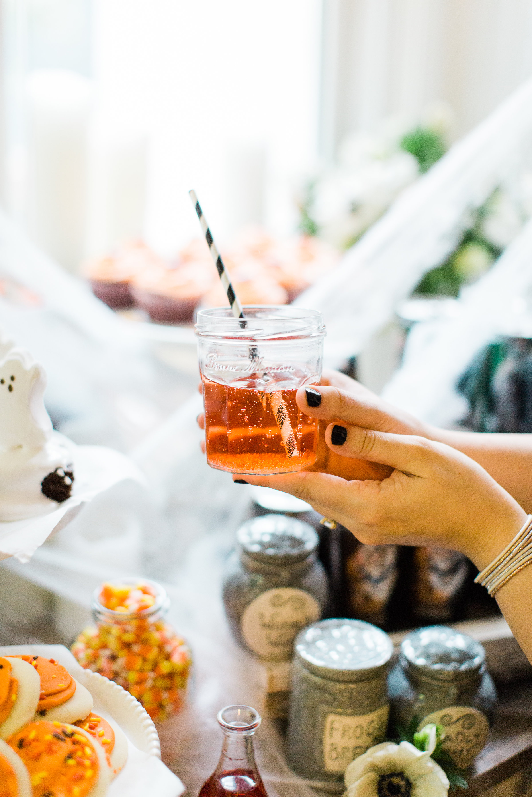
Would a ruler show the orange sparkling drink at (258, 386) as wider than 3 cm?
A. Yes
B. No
A. Yes
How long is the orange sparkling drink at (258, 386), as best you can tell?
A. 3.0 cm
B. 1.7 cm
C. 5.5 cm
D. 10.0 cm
D. 10.0 cm
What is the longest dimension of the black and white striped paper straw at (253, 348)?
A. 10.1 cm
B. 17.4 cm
B. 17.4 cm
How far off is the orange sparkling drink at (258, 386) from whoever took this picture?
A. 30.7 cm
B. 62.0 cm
B. 62.0 cm
